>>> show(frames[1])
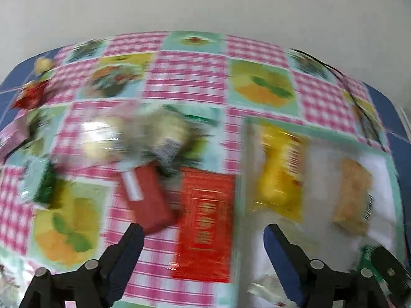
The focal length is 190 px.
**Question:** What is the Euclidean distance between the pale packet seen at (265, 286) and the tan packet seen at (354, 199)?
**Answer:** Roughly 14.6 centimetres.

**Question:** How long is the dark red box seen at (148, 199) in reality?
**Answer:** It measures roughly 6.7 centimetres.

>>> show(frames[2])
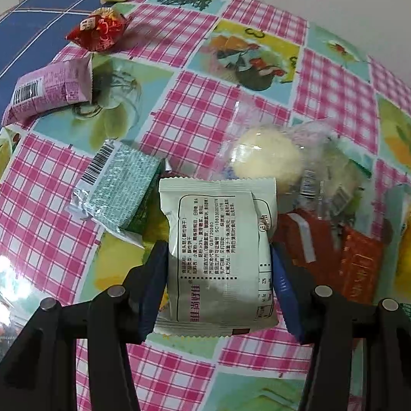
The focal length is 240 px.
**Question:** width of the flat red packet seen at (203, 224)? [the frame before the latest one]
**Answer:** Looks like 5.4 centimetres.

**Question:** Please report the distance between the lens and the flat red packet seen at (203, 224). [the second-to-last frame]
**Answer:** Its depth is about 18.3 centimetres.

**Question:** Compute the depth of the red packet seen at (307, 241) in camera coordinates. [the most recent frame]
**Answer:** It's about 17.0 centimetres away.

